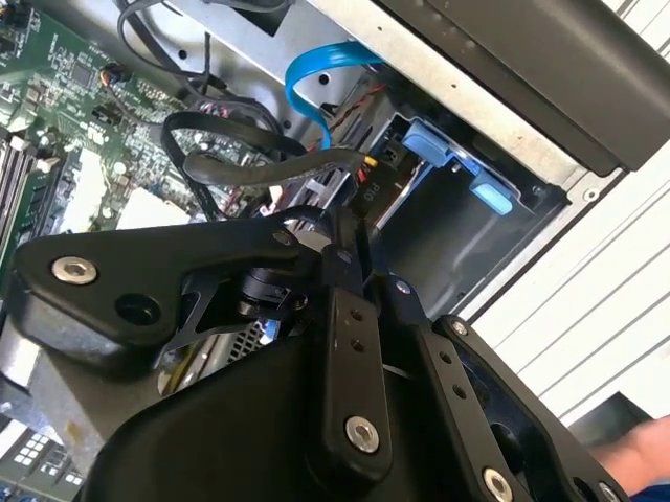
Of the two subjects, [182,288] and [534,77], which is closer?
[182,288]

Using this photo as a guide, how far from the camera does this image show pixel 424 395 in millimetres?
84

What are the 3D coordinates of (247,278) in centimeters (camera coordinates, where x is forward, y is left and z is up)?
(10.5, 2.2, -0.8)

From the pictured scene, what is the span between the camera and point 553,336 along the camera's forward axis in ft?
1.21

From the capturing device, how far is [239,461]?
0.06 metres

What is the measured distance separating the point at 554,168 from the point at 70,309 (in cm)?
14.1

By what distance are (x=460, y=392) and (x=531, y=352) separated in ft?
1.11

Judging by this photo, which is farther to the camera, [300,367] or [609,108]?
[609,108]

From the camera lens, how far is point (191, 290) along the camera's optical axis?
0.09 metres

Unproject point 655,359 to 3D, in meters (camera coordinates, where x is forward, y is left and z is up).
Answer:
(0.378, -0.298, -0.102)

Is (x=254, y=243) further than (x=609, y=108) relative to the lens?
No

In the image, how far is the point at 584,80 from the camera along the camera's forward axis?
125 millimetres

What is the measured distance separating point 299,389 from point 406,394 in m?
0.02

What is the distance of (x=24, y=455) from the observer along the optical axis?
330mm

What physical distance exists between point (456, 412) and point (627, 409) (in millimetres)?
694

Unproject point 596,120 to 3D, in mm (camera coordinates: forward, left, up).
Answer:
(129, -83, 40)

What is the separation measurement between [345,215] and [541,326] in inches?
11.44

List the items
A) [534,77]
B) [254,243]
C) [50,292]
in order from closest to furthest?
[50,292]
[254,243]
[534,77]

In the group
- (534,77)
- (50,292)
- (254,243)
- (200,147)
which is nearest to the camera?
(50,292)

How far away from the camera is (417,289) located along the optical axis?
22.0 centimetres

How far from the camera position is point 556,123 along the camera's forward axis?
13.0 cm

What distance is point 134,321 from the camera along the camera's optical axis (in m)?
0.07

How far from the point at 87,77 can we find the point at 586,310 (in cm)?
42.6
